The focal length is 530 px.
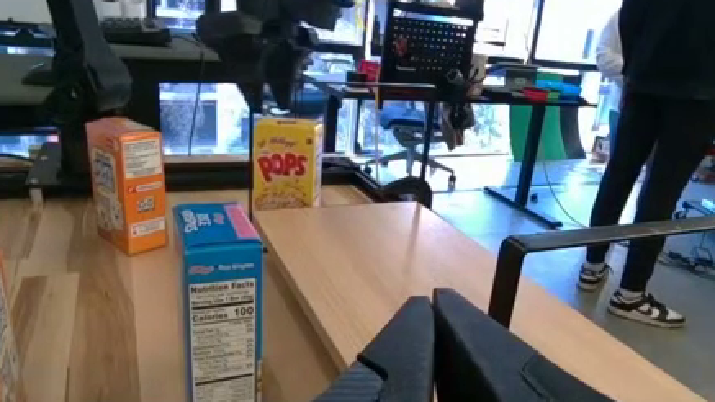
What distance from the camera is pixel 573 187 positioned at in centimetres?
379.1

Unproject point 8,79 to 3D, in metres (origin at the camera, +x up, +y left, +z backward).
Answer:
(0.236, 0.677, -1.065)

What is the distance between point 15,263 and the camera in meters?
0.503

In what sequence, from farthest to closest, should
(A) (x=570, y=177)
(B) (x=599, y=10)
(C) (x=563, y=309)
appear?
(B) (x=599, y=10)
(A) (x=570, y=177)
(C) (x=563, y=309)

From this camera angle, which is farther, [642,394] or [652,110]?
[652,110]

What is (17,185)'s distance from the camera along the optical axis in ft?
2.181

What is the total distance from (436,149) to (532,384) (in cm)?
386.6

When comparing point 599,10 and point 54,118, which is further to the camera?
point 599,10

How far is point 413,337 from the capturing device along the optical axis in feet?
0.263

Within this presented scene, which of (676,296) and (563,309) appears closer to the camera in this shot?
(563,309)

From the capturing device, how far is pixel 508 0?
4.176 metres

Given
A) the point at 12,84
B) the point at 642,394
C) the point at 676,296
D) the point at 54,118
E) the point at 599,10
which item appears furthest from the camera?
the point at 599,10

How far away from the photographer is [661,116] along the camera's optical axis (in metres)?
1.791

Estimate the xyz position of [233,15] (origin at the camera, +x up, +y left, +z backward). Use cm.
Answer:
(17.5, 11.7, -51.2)

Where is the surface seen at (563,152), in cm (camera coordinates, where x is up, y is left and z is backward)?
(35.2, -151.1, -382.1)

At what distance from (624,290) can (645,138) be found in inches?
29.32

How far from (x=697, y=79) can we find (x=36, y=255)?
1868 millimetres

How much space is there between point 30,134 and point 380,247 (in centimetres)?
78.6

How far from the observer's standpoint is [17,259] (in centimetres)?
51.4

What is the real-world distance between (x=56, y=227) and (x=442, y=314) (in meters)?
0.606

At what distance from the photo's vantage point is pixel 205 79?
3.761ft

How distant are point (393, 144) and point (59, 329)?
332.6 centimetres

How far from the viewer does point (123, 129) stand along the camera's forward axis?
518mm
